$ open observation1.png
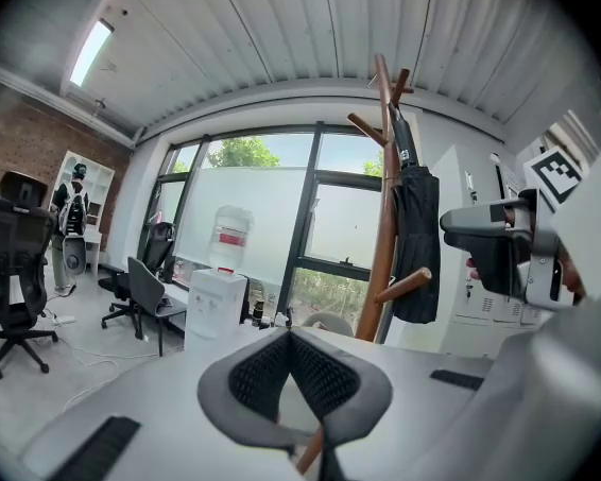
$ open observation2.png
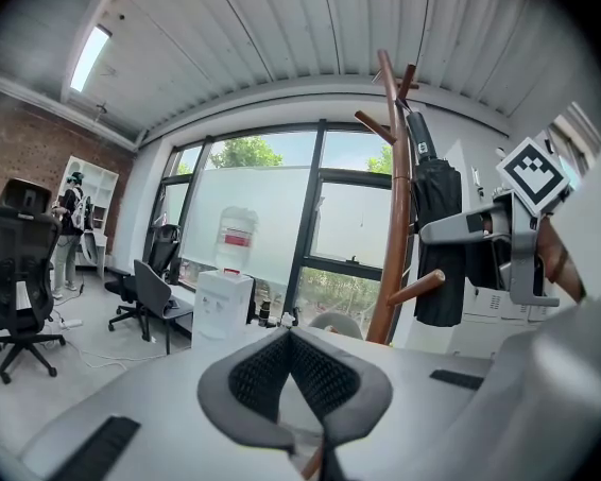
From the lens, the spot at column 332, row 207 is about 1.44 metres away.
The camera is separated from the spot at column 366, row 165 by 1.45 metres.
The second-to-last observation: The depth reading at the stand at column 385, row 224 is 0.25 metres.
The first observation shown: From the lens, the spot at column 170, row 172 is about 2.09 metres away.
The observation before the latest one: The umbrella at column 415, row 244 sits 0.20 metres from the camera.
